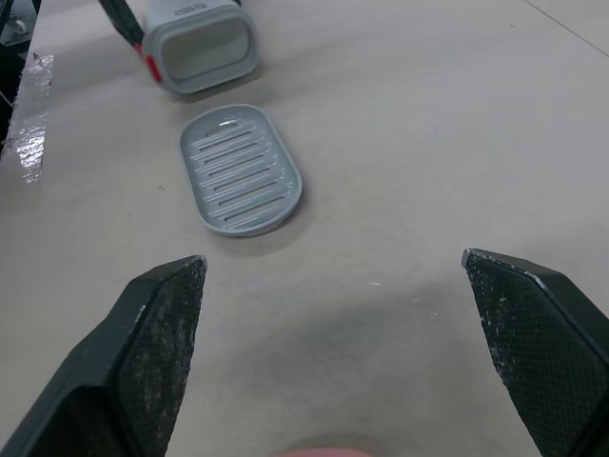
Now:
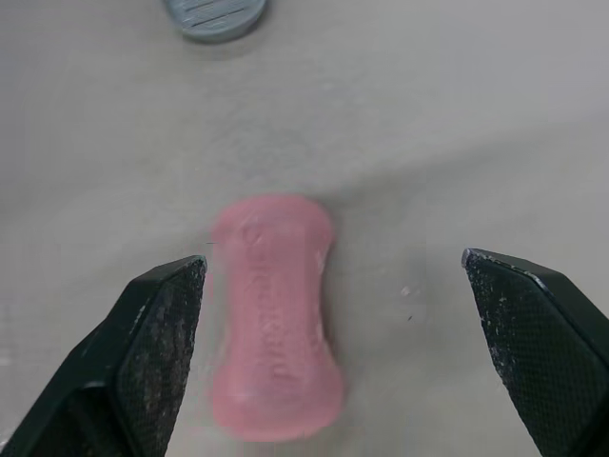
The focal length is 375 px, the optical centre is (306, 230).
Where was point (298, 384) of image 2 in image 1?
out of view
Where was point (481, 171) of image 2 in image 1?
hidden
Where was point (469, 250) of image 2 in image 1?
on the gripper
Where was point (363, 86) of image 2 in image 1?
[415, 280]
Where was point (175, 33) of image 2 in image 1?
[207, 229]
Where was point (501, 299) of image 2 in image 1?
on the gripper
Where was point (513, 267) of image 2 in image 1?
on the gripper
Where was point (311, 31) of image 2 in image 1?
[350, 220]
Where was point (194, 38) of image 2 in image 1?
[226, 233]
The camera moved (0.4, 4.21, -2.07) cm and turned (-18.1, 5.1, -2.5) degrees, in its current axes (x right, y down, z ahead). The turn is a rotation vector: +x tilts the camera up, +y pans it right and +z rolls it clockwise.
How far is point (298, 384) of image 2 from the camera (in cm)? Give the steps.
Same point in image 1: out of view, so can't triangulate
Estimated depth ≈ 12.2 cm
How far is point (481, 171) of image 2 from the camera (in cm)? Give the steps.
Same point in image 1: hidden, so can't triangulate
Estimated depth ≈ 16.3 cm
